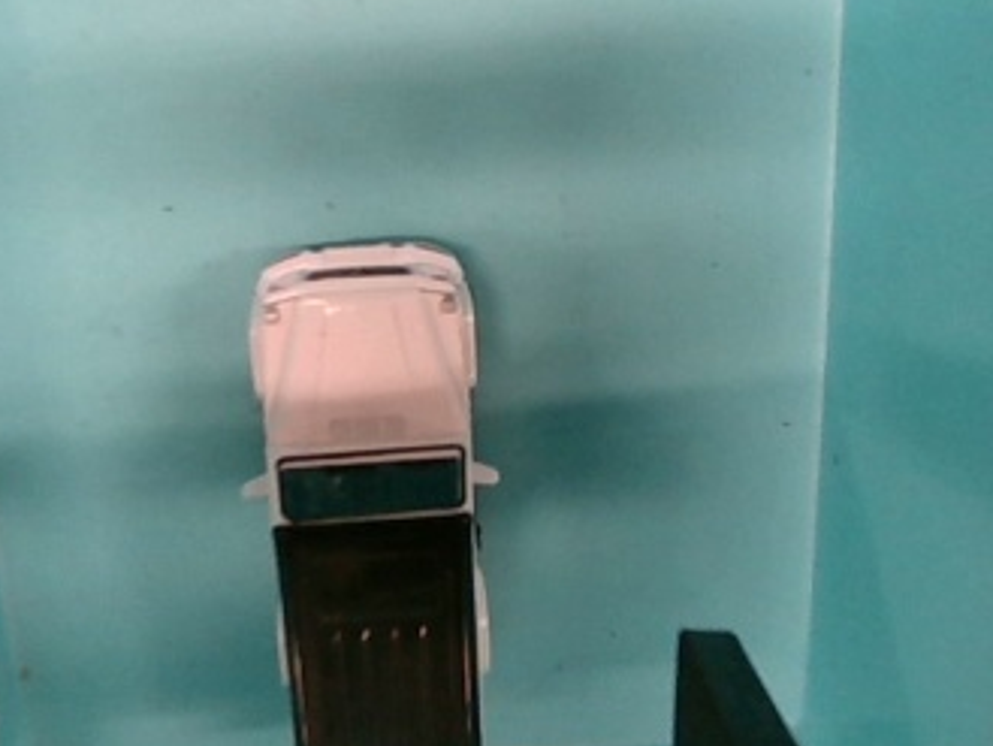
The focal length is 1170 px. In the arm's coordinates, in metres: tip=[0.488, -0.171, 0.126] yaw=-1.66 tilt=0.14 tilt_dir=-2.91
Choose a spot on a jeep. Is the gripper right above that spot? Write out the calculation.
Jeep: pixel (360, 382)
Spot straight below the gripper: (346, 400)
Offset right in the image ≈ 0.004 m
Offset up in the image ≈ 0.003 m
Image right, in the arm's axes = (cos(yaw), sin(yaw)) = (cos(-1.66), sin(-1.66)) = (-0.089, -0.996)
Image up, in the arm's axes = (-sin(yaw), cos(yaw)) = (0.996, -0.089)
Move = offset right × image right + offset up × image up = 0.004 × (-0.089, -0.996) + 0.003 × (0.996, -0.089) = (0.003, -0.004) m
Target = tip + move = (0.488, -0.171) + (0.003, -0.004) = (0.491, -0.175) m
Distance to move = √(0.003² + (-0.004)²) = 0.005 m
Lined up (within 0.02 m)? 0.005 < 0.02, so yes
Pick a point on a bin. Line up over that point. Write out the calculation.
Bin: pixel (973, 110)
Spot straight below the gripper: (346, 400)
Offset right in the image ≈ 0.123 m
Offset up in the image ≈ 0.064 m
Image right, in the arm's axes = (cos(yaw), sin(yaw)) = (cos(-1.66), sin(-1.66)) = (-0.089, -0.996)
Image up, in the arm's axes = (-sin(yaw), cos(yaw)) = (0.996, -0.089)
Move = offset right × image right + offset up × image up = 0.123 × (-0.089, -0.996) + 0.064 × (0.996, -0.089) = (0.053, -0.128) m
Target = tip + move = (0.488, -0.171) + (0.053, -0.128) = (0.541, -0.299) m
Distance to move = √(0.053² + (-0.128)²) = 0.139 m
Lined up already (within 0.02 m)? 0.139 ≥ 0.02, so no
